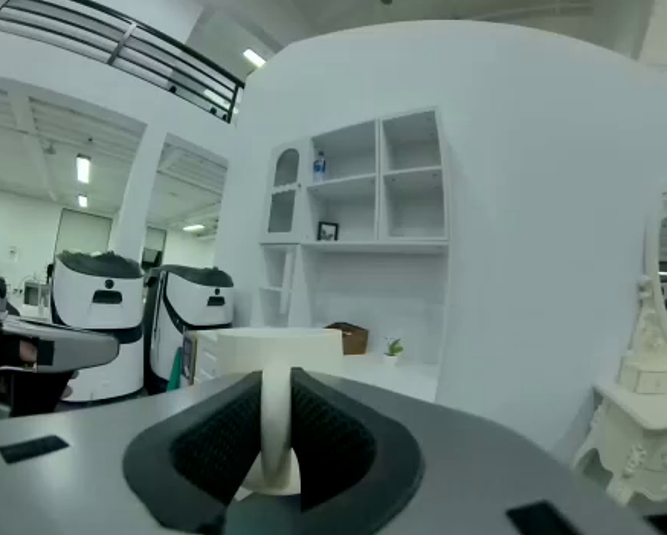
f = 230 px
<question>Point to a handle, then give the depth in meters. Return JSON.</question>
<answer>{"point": [277, 421], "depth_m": 0.09}</answer>
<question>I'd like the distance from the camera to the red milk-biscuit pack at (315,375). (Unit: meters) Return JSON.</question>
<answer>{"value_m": null}</answer>
